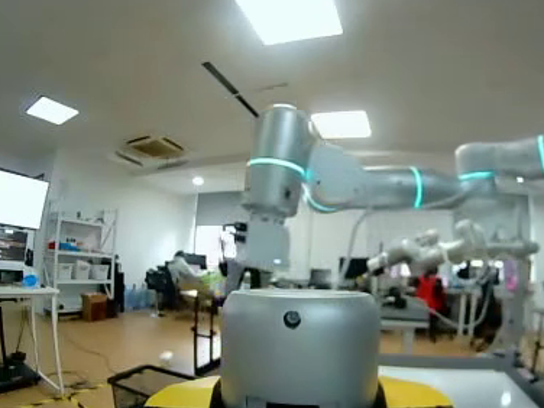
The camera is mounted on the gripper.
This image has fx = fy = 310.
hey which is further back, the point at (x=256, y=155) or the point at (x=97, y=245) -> the point at (x=97, y=245)
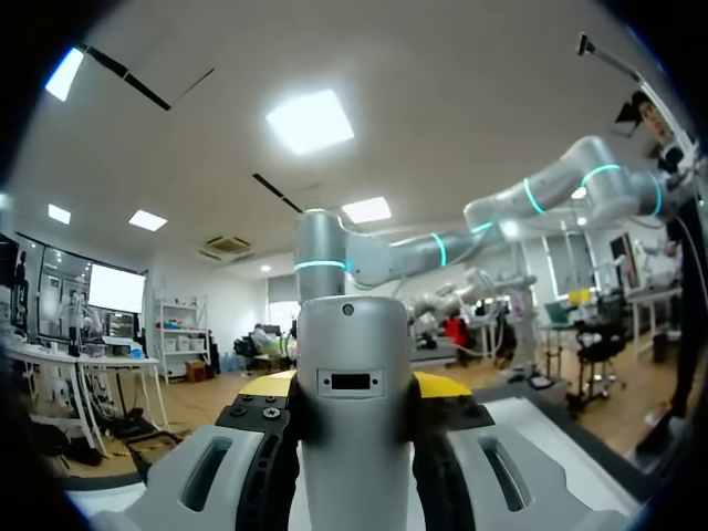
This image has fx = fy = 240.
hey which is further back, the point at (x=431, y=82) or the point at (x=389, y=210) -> the point at (x=389, y=210)
